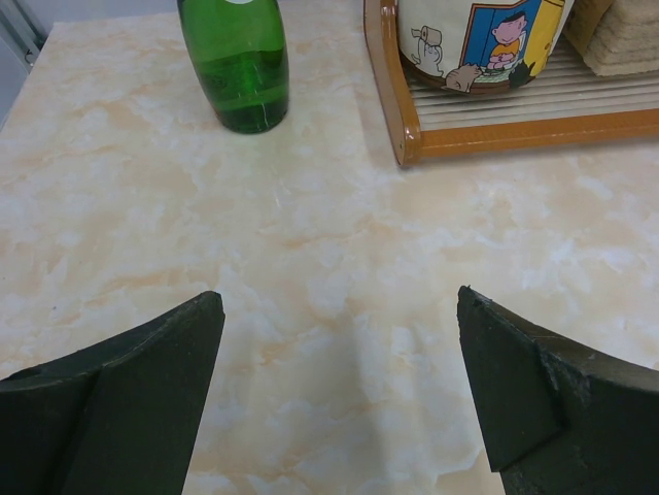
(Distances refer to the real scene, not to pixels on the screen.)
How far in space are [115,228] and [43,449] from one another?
24.4 centimetres

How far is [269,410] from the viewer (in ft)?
0.687

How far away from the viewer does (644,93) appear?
0.319m

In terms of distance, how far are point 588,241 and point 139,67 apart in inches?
15.83

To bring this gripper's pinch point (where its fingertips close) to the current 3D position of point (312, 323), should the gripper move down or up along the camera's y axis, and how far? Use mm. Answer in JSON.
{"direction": "down", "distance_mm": 25}

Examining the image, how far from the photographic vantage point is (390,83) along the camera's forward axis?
28.5cm

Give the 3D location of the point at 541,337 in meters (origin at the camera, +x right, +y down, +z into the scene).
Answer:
(0.050, 0.022, 0.096)

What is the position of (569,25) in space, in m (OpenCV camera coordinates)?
(0.191, -0.180, 0.322)

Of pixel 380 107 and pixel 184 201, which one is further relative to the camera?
pixel 380 107

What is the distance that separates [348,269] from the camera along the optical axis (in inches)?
9.92

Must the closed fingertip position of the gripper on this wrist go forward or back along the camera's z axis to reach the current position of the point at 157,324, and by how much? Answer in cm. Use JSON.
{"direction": "back", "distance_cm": 4.2}

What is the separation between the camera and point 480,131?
0.275m

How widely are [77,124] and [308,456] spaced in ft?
1.061

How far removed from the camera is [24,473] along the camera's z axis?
61 millimetres

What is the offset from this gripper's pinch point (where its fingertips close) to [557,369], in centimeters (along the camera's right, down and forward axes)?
(4.3, 0.5, -7.0)

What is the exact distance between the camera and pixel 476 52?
0.885ft

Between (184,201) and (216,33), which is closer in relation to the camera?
(216,33)

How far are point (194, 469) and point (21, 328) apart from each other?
14.2 centimetres

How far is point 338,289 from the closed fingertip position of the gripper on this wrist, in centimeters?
9.6

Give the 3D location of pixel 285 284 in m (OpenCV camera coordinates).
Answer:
(-0.030, 0.022, 0.249)

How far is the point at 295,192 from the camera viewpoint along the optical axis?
28.7 cm

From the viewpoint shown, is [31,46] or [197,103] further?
[31,46]

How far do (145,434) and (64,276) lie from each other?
215mm

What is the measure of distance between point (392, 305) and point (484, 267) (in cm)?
6.3

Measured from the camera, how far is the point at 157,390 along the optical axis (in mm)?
97

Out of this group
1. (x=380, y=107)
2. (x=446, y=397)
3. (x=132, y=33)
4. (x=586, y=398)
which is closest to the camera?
(x=586, y=398)

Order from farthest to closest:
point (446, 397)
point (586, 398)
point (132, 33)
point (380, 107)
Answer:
1. point (132, 33)
2. point (380, 107)
3. point (446, 397)
4. point (586, 398)
